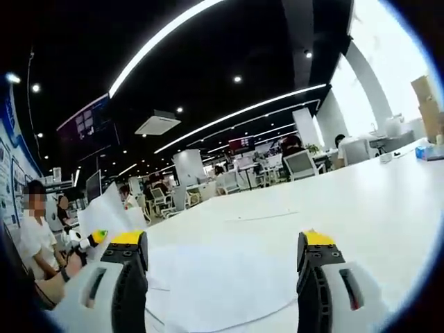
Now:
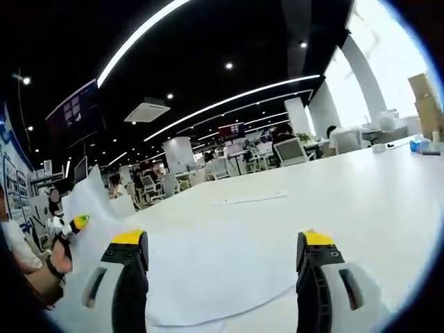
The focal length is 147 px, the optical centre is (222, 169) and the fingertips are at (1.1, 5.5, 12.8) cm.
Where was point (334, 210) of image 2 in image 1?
[341, 224]
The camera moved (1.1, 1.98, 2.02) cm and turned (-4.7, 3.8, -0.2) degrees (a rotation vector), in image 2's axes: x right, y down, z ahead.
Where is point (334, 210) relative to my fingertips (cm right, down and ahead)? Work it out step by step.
Same point in image 1: (341, 224)
Lens distortion: too large to triangulate
Depth by eye ≈ 24.2 cm
Right of the camera ≈ 24.3 cm
Down from the camera ≈ 9.0 cm
Offset = (right, down, depth) - fingertips = (24.3, 9.0, 24.2) - (1.1, 5.5, 12.8) = (23.2, 3.5, 11.4) cm
Would closing now pinch that exact spot? no
